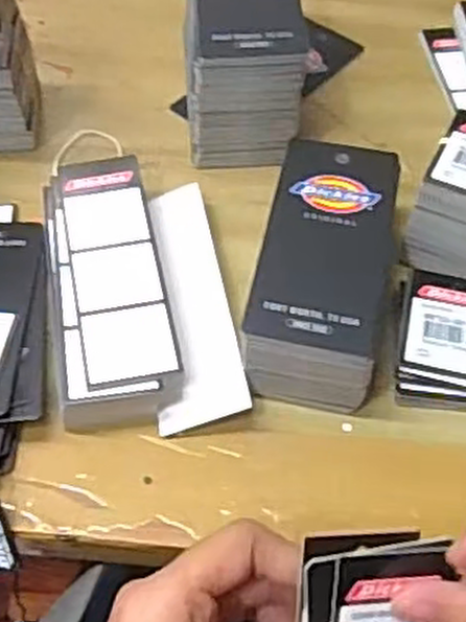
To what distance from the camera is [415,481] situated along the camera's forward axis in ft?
1.063

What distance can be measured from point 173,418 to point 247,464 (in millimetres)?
34

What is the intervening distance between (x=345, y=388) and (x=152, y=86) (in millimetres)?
213

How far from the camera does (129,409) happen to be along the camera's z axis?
12.96 inches

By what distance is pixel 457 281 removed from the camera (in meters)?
0.365

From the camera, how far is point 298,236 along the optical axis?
0.341 meters

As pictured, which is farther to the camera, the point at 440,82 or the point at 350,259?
the point at 440,82

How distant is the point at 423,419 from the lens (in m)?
0.336

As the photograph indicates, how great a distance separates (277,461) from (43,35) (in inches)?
11.46

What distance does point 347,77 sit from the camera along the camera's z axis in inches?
17.86

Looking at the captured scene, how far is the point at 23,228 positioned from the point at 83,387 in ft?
0.338

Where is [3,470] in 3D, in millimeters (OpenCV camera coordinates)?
(-88, 61, 312)

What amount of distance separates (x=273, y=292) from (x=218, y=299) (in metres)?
0.035

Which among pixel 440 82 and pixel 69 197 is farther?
pixel 440 82

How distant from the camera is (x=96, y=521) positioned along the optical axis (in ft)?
1.009

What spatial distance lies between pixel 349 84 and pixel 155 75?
0.347ft

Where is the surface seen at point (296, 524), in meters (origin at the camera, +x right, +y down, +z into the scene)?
(0.023, 0.080, 0.314)

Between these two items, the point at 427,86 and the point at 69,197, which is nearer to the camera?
the point at 69,197

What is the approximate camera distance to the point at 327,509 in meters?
0.317

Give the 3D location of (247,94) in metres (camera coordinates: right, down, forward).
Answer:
(0.006, -0.101, 0.382)

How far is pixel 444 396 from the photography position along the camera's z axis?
0.341 m
